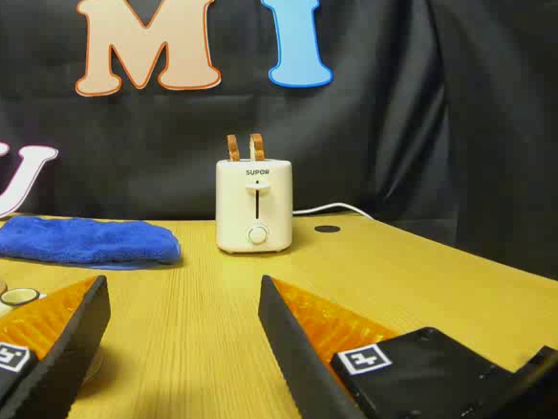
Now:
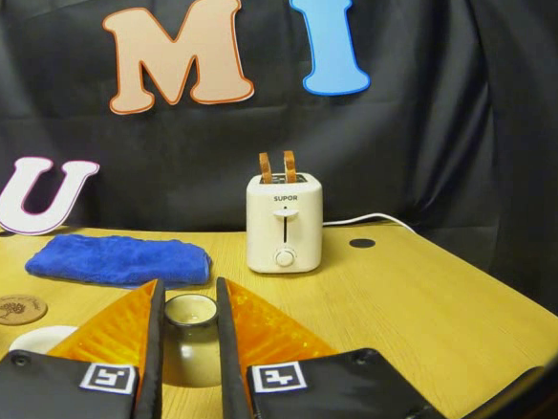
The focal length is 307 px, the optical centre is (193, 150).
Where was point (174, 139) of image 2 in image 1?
[137, 125]
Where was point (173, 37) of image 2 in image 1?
[145, 24]
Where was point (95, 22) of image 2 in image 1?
[68, 6]
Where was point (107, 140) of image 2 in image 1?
[68, 124]
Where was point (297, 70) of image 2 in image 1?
[263, 62]
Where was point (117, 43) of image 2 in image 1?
[89, 26]
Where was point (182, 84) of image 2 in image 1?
[150, 69]
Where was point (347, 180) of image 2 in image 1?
[308, 170]
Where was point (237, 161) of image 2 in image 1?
[197, 150]
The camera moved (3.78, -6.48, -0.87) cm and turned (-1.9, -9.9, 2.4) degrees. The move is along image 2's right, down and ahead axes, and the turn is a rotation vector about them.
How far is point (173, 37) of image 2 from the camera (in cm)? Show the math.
Match in image 1: (145, 24)
Lens distortion: too large to triangulate
Depth ≈ 79.1 cm
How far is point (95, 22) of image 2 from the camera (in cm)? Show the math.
Match in image 1: (68, 6)
Lens distortion: too large to triangulate
Depth ≈ 82.8 cm
